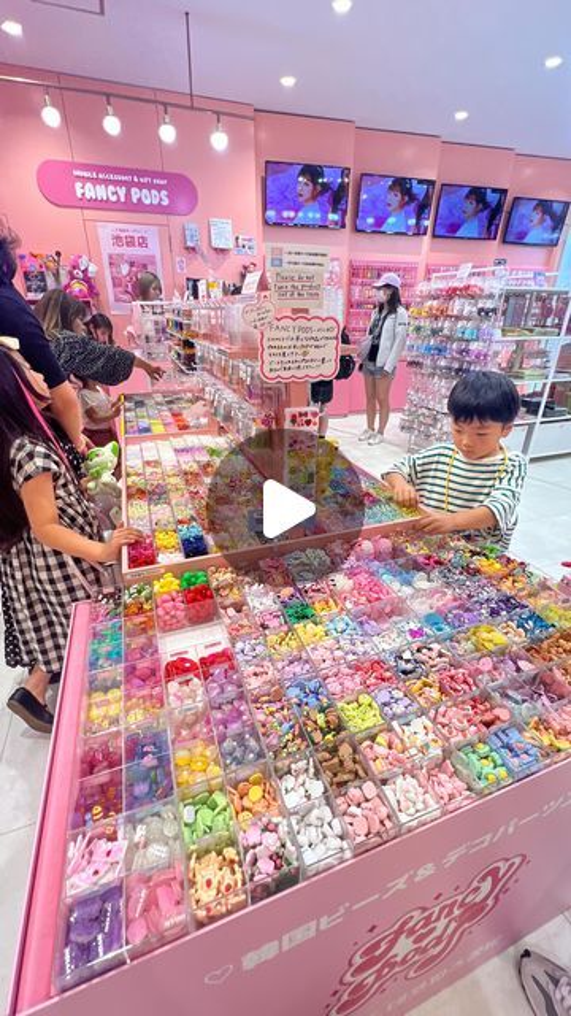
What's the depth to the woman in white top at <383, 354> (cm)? The woman in white top at <383, 354> sits about 482.9cm away.
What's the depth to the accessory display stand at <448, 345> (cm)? The accessory display stand at <448, 345> sits about 449.7cm away.
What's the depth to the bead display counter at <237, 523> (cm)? The bead display counter at <237, 523> sits about 176.5cm away.
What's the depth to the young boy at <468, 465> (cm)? The young boy at <468, 465> sits about 190.0cm away.
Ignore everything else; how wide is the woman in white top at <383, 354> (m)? I'd say 0.358m.
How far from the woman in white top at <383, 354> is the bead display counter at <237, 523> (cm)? Estimated: 353.4cm.
